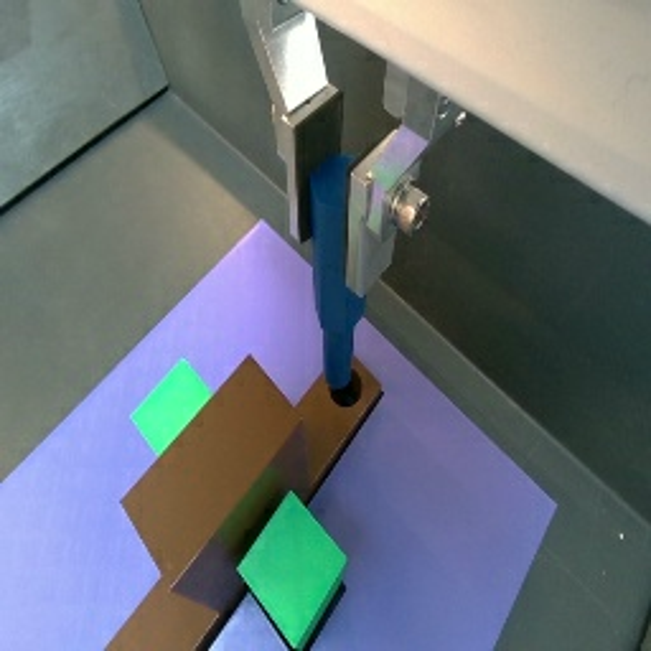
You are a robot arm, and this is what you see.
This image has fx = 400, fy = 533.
What distance separates point (x=29, y=532) from the camera in centimeters? Number only. -> 20.6
In this picture, how far from the camera is point (x=415, y=433) in centimeters? Number only. -> 22.6
Which has the lower depth value, point (x=540, y=184) or point (x=72, y=581)? -> point (x=72, y=581)
For this image, determine the depth of point (x=108, y=428). Give it in centimeters. Number only. -> 22.9
is point (x=301, y=593) behind point (x=90, y=268) depth-wise
Answer yes or no. -> no
Could you tell me how far apart point (x=301, y=593) and point (x=72, y=581) really are in centimeters? Number only. -> 13.0
If I drew a straight line from point (x=415, y=433) to point (x=90, y=268), how long would it be in centimeters? Number only. -> 29.3
Please estimate how far point (x=29, y=532) lies from point (x=540, y=184). Give it in centimeters. Number only. -> 31.5
